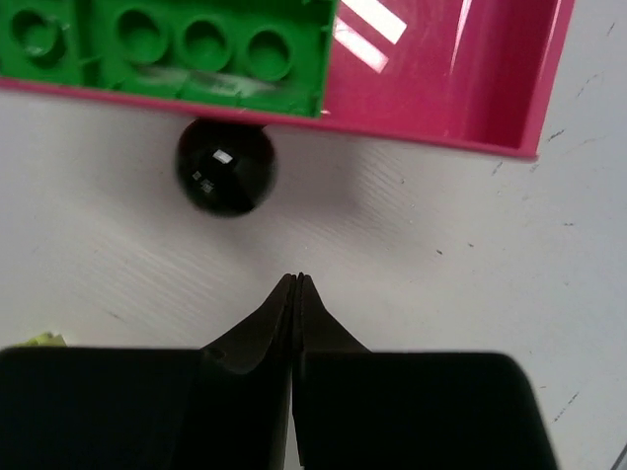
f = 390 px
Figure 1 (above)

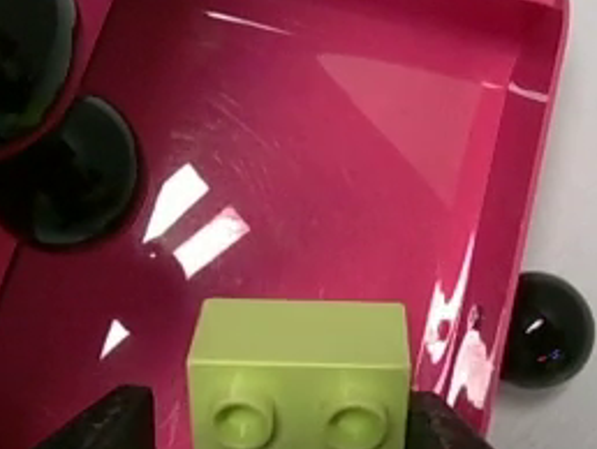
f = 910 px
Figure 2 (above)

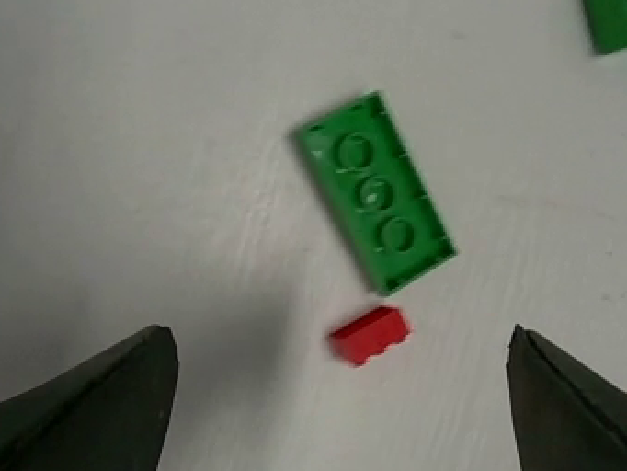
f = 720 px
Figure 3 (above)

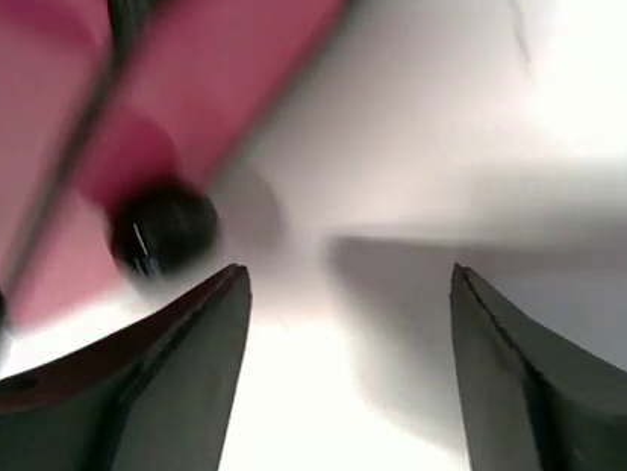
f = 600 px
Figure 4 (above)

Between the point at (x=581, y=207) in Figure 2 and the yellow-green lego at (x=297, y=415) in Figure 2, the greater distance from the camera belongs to the point at (x=581, y=207) in Figure 2.
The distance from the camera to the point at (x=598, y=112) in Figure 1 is 0.258 m.
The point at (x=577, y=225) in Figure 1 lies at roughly 0.260 m from the camera.
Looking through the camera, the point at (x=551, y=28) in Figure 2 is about 0.238 m away.
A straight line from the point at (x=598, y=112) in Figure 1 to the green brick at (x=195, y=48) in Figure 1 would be 0.274 m long.
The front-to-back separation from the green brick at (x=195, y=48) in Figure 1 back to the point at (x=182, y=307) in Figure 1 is 0.139 m.
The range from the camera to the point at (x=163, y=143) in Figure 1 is 0.236 m.
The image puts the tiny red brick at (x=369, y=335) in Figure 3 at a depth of 0.242 m.
